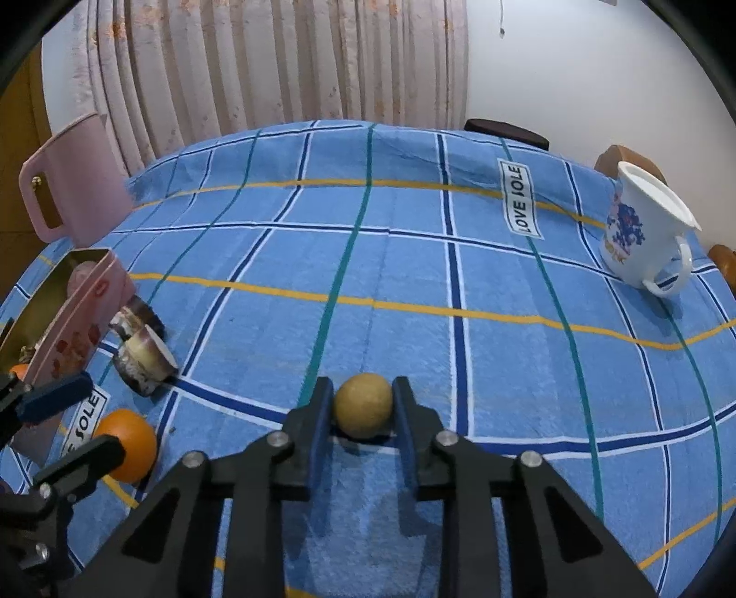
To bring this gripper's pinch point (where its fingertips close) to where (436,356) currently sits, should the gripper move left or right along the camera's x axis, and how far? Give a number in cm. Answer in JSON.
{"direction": "right", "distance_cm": 3.9}

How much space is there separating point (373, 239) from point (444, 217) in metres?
0.073

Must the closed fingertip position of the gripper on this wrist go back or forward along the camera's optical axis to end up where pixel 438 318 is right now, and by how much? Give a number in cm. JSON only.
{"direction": "forward", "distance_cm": 3.0}

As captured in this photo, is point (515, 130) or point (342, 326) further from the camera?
point (515, 130)

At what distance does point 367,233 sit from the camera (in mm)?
218

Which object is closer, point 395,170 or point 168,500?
point 168,500

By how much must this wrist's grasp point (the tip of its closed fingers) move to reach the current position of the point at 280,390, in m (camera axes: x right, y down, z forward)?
(-0.041, 0.002, 0.006)

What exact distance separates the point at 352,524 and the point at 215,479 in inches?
2.40

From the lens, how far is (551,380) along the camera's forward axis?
12.4cm

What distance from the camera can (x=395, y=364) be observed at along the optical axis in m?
0.142

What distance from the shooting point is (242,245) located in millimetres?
220

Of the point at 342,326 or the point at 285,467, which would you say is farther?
the point at 342,326

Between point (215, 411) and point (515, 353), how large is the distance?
16.4cm

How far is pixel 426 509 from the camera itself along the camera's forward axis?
0.306ft

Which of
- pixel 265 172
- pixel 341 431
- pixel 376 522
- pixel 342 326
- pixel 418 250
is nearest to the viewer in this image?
pixel 376 522

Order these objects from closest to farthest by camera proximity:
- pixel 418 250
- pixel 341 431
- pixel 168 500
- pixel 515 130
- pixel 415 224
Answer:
pixel 168 500 → pixel 341 431 → pixel 418 250 → pixel 415 224 → pixel 515 130

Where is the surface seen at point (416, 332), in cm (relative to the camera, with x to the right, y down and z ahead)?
(3.2, 1.0, 15.3)

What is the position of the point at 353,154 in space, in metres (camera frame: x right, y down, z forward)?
(-0.007, -0.174, 0.270)

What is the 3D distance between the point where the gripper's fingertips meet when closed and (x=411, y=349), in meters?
0.036

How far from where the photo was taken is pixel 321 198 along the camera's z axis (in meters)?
0.261

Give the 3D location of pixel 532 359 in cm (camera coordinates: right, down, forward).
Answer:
(9.6, 2.4, 13.4)

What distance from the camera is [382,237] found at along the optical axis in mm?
214

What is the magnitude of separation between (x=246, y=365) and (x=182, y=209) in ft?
0.916

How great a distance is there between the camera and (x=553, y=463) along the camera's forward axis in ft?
0.311

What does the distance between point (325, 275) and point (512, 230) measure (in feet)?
0.571

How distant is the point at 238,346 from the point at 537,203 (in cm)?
29.7

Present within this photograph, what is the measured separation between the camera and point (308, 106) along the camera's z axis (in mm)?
1056
